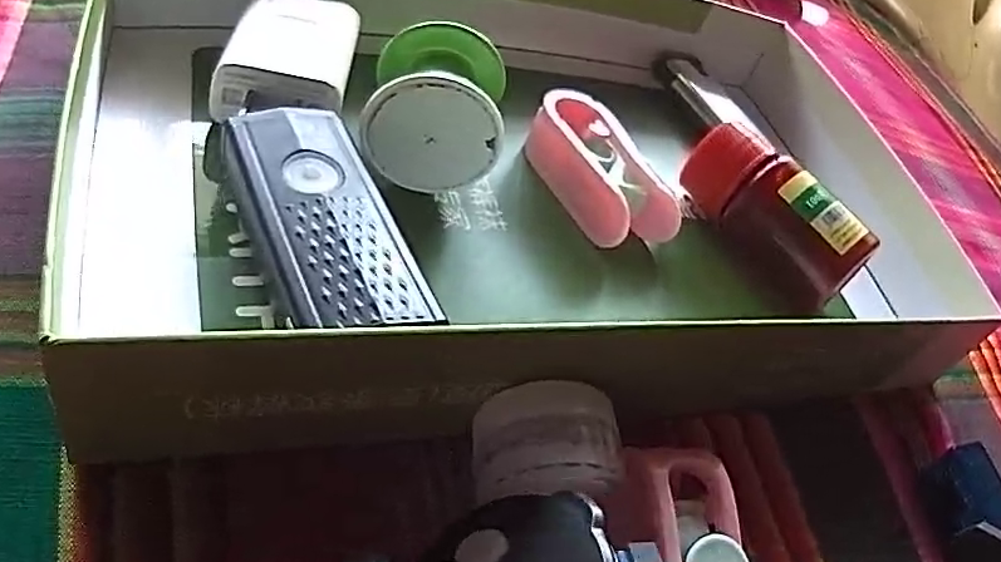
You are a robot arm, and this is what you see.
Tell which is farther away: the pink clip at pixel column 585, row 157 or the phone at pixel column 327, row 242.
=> The pink clip.
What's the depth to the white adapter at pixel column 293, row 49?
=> About 17.8 centimetres.
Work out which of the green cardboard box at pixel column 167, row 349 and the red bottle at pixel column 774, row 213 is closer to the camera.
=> The green cardboard box.
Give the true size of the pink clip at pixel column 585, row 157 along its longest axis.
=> About 4.9 centimetres.
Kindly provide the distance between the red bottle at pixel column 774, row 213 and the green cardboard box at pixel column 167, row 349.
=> About 16.3 centimetres.
